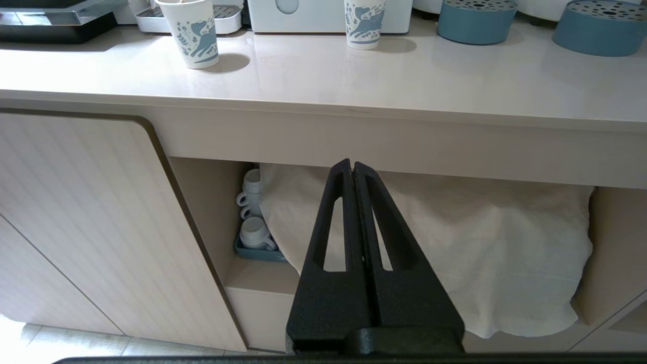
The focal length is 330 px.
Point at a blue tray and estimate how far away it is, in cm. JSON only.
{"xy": [255, 254], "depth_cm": 80.7}
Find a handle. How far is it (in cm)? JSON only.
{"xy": [241, 200], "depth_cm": 81.0}
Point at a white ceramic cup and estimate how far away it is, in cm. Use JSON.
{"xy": [192, 47], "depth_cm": 46.2}
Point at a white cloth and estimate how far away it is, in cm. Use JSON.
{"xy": [499, 230], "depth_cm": 65.2}
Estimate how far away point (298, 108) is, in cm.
41.2
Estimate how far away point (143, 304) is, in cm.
85.9
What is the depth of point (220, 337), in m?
0.938
